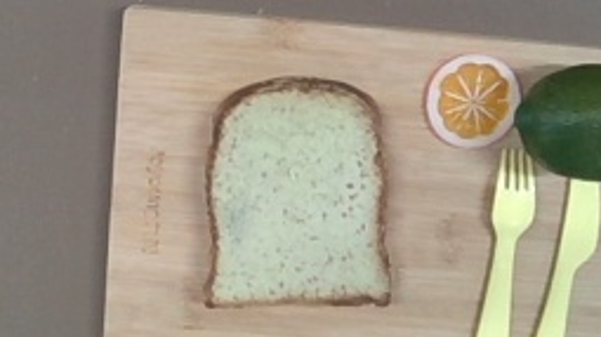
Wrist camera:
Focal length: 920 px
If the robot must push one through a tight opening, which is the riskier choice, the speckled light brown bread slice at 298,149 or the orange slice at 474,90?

the speckled light brown bread slice

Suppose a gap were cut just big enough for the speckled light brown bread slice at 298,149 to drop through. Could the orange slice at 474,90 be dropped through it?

yes

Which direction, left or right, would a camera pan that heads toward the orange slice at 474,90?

right

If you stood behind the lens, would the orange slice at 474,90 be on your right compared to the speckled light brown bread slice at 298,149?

yes

